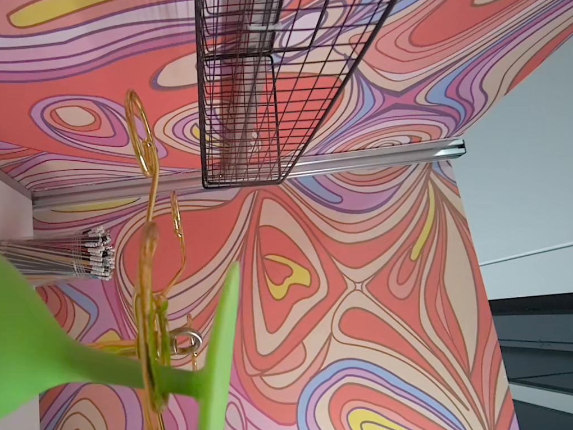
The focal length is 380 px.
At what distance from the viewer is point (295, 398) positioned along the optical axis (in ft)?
2.513

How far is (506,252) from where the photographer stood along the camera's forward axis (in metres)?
2.475

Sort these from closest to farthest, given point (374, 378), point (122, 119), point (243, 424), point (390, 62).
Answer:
point (122, 119) < point (390, 62) < point (243, 424) < point (374, 378)

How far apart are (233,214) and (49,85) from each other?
1.504ft

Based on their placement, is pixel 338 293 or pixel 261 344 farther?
pixel 338 293

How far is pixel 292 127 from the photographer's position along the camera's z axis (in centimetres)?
74.4

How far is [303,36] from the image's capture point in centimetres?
54.3

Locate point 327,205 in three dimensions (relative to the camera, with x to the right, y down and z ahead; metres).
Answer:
(0.080, -0.016, 0.892)

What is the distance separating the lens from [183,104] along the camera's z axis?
60.1 cm

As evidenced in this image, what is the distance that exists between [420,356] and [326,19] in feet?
2.058

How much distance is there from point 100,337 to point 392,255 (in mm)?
649

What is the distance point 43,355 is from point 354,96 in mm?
681

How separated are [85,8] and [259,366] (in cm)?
65.3

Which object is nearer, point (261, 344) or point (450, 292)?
point (261, 344)

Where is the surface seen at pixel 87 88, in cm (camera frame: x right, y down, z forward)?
(-28.2, -17.0, 50.1)

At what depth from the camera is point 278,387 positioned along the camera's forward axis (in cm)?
76.5

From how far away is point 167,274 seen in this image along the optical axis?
0.783 m

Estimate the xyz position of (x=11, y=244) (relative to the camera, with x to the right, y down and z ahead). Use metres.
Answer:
(-0.461, 0.044, 0.544)

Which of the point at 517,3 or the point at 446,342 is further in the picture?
the point at 446,342

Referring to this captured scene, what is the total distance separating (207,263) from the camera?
804 millimetres

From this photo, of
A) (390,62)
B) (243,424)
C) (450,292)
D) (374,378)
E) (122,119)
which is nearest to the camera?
(122,119)

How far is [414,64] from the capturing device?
0.675m

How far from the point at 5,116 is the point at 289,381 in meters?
0.683
